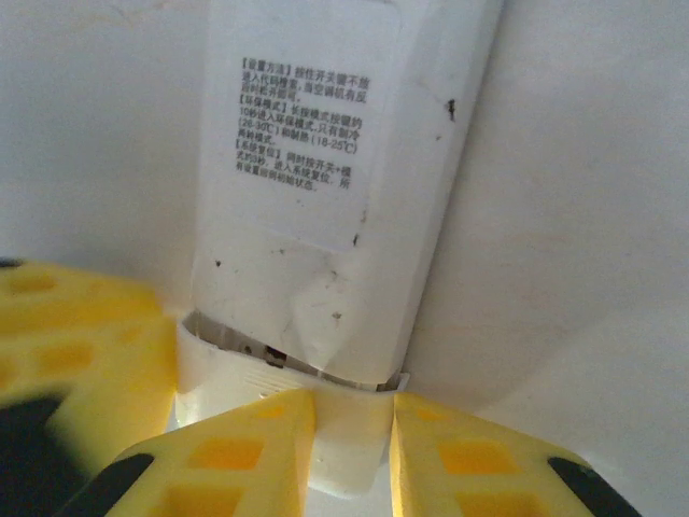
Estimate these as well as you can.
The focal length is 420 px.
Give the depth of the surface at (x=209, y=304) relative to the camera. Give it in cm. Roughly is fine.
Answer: 9 centimetres.
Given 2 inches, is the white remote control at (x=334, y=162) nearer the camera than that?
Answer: No.
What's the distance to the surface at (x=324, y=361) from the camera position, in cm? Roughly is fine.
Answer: 9 centimetres.
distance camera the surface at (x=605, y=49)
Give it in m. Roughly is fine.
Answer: 0.07 metres.
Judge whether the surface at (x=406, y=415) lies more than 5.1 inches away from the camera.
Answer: No.
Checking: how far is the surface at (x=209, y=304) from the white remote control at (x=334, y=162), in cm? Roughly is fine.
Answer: 4 centimetres.
